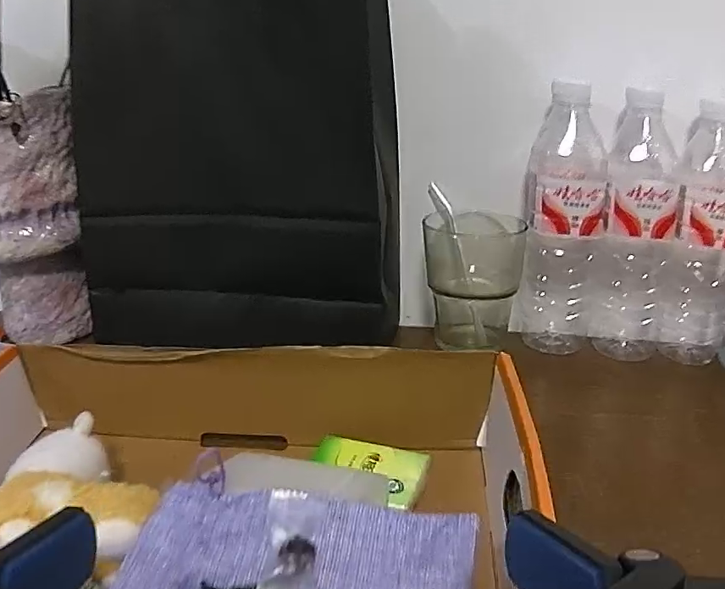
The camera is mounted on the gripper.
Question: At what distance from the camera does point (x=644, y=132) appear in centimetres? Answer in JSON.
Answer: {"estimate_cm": 46.3}

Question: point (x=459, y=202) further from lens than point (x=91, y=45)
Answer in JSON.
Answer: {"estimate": true}

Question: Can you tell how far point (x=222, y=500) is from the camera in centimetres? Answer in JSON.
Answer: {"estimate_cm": 26.7}

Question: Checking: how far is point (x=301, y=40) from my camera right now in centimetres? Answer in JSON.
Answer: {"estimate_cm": 41.5}

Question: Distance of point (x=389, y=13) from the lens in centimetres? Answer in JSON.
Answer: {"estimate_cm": 50.2}

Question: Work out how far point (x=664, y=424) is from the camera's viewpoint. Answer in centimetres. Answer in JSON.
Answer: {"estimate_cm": 42.4}

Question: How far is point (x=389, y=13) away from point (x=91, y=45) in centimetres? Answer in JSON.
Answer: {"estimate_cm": 24.6}

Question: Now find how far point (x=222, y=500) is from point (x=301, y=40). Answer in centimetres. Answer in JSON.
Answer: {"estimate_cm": 30.9}

